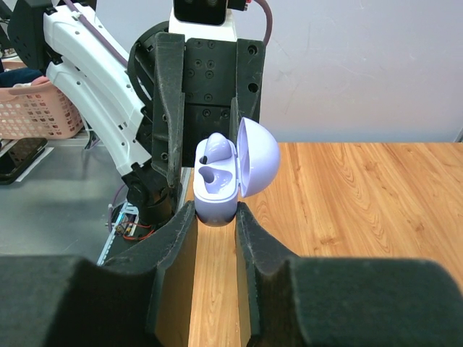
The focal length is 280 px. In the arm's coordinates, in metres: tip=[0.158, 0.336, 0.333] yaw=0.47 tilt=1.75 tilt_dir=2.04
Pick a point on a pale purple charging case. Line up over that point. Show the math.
Pale purple charging case: at (249, 170)
Spot straight below the gripper: (217, 208)
Gap right in the picture ≈ 0.015 m
Gap up in the picture ≈ -0.011 m, after correcting for the viewing angle (in raw pixels, the point is above the landing spot)
Picture right, in the arm's axes = (cos(yaw), sin(yaw)) = (cos(0.47), sin(0.47)) = (0.892, 0.453)
Picture up, in the arm's axes = (-sin(yaw), cos(yaw)) = (-0.453, 0.892)
Move = gap right × picture right + gap up × picture up = 0.015 × (0.892, 0.453) + (-0.011) × (-0.453, 0.892) = (0.018, -0.003) m
Target = tip + move = (0.158, 0.336) + (0.018, -0.003) = (0.176, 0.333) m
Distance to move = √(0.018² + (-0.003)²) = 0.018 m
Lined up before moving (within 0.02 m)? 0.018 < 0.02, so yes
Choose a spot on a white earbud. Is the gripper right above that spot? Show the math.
White earbud: at (218, 151)
Spot straight below the gripper: (217, 208)
Gap right in the picture ≈ 0.001 m
Gap up in the picture ≈ 0.008 m
Picture right, in the arm's axes = (cos(yaw), sin(yaw)) = (cos(0.47), sin(0.47)) = (0.892, 0.453)
Picture up, in the arm's axes = (-sin(yaw), cos(yaw)) = (-0.453, 0.892)
Move = gap right × picture right + gap up × picture up = 0.001 × (0.892, 0.453) + 0.008 × (-0.453, 0.892) = (-0.003, 0.008) m
Target = tip + move = (0.158, 0.336) + (-0.003, 0.008) = (0.155, 0.344) m
Distance to move = √((-0.003)² + 0.008²) = 0.009 m
Lined up (within 0.02 m)? 0.009 < 0.02, so yes
